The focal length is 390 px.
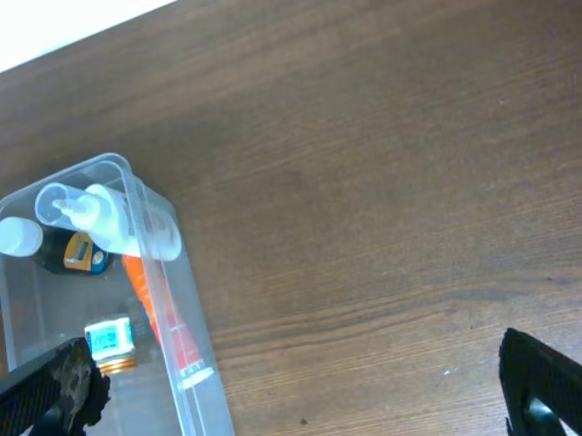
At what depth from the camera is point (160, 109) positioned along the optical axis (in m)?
0.44

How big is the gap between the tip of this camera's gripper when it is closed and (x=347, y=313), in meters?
0.27

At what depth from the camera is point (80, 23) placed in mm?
465

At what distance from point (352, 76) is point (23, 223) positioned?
32.7 centimetres

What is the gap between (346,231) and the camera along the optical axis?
0.37 metres

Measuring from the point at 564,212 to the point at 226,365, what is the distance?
0.33 m

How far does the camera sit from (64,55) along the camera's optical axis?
1.586 feet

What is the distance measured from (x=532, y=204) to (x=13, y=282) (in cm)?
45.1

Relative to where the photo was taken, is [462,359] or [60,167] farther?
[60,167]

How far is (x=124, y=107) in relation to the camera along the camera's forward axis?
448 millimetres

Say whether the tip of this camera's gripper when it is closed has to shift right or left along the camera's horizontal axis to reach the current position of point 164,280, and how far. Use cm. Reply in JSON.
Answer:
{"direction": "left", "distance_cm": 10.6}

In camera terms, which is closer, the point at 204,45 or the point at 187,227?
the point at 187,227

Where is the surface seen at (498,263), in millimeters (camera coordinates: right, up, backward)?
(177, -39, -338)

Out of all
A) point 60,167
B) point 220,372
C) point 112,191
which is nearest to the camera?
point 112,191

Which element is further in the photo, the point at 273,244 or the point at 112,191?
the point at 273,244

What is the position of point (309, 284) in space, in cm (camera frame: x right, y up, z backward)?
(1.7, -6.1, -36.5)

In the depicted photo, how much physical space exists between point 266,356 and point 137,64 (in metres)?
0.36

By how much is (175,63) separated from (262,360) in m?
0.34

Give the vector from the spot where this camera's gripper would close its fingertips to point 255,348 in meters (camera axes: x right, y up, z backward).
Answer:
(-0.030, -0.085, -0.266)

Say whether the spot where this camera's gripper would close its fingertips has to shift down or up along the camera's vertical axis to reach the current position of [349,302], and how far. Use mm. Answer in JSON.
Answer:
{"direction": "down", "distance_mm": 41}

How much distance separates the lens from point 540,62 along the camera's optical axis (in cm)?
36.9

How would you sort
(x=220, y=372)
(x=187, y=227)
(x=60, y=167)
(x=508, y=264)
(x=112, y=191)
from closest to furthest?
(x=112, y=191)
(x=508, y=264)
(x=220, y=372)
(x=187, y=227)
(x=60, y=167)

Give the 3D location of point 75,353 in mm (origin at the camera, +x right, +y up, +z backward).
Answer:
(-45, -28, -80)

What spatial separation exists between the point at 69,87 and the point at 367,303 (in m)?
0.43

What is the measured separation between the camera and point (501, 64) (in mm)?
376

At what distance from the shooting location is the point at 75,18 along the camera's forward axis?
457mm

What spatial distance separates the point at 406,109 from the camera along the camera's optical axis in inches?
15.09
